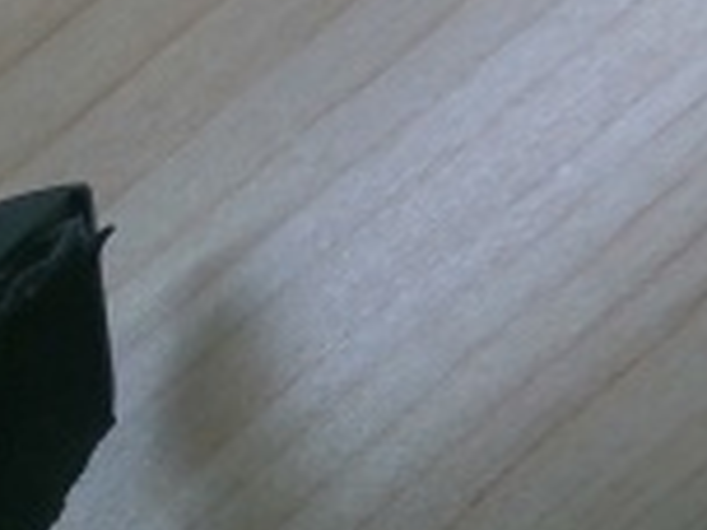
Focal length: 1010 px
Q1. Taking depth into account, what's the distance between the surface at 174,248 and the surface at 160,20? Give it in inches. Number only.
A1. 1

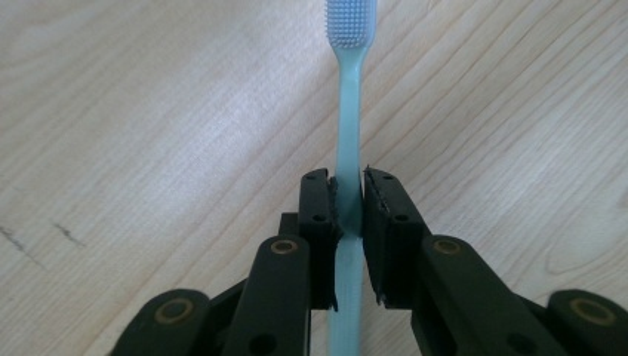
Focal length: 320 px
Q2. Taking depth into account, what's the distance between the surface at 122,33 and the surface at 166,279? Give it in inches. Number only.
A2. 4

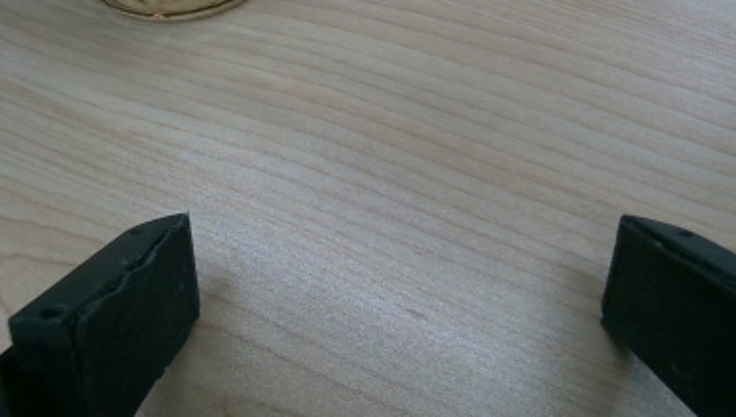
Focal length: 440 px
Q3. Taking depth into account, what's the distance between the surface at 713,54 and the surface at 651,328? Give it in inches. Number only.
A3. 4

